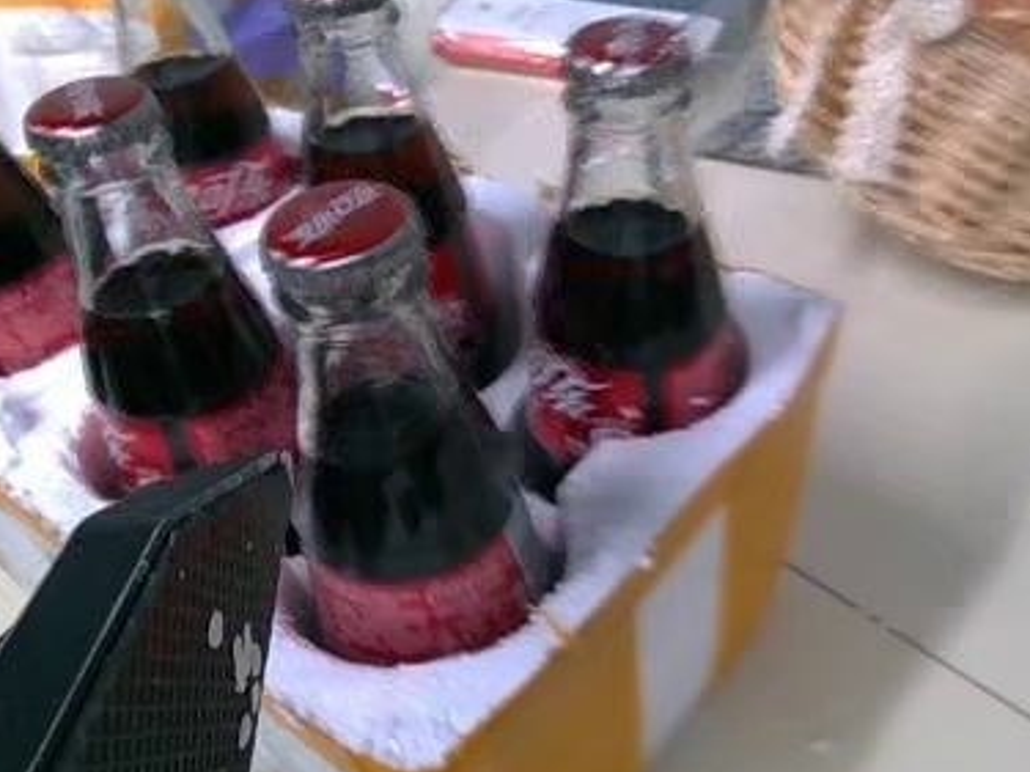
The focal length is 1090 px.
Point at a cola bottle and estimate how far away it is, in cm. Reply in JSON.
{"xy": [638, 355], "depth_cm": 25.0}
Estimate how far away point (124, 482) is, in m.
0.27
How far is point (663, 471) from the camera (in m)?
0.24
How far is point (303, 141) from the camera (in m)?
0.29
